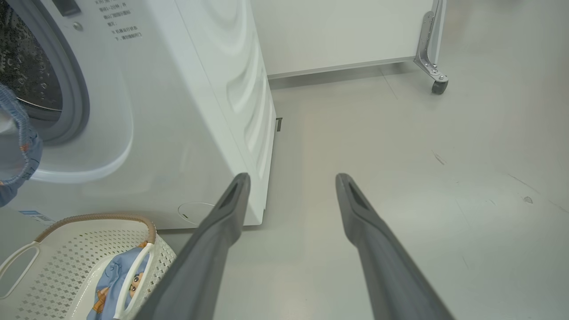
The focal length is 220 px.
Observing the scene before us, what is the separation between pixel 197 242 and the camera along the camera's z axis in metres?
0.074

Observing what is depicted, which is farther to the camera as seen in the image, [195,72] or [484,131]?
[484,131]

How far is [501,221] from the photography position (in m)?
0.436

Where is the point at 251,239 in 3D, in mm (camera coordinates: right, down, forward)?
(-75, 144, 527)

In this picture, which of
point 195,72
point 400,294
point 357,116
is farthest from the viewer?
point 357,116

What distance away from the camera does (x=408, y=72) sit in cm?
95.7

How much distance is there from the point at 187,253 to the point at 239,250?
46.8 centimetres

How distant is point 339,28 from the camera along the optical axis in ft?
2.694

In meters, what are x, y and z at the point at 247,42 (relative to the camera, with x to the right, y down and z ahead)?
(-0.085, -0.329, 0.514)

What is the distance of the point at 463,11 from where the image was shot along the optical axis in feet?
4.658

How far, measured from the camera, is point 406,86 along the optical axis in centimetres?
87.7

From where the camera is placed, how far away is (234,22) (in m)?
0.432

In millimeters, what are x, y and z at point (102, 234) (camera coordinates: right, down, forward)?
(-414, 125, 491)

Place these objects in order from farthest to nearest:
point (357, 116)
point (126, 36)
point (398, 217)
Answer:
point (357, 116), point (398, 217), point (126, 36)

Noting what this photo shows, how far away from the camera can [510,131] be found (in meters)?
0.599

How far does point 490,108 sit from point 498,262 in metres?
0.568

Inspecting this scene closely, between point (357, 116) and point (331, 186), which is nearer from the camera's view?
point (331, 186)

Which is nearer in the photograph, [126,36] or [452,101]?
[126,36]

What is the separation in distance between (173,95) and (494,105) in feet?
3.139

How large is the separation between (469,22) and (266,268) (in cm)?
183.8

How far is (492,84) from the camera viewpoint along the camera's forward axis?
77.1cm

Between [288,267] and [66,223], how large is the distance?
49.1 cm

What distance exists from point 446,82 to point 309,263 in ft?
2.660
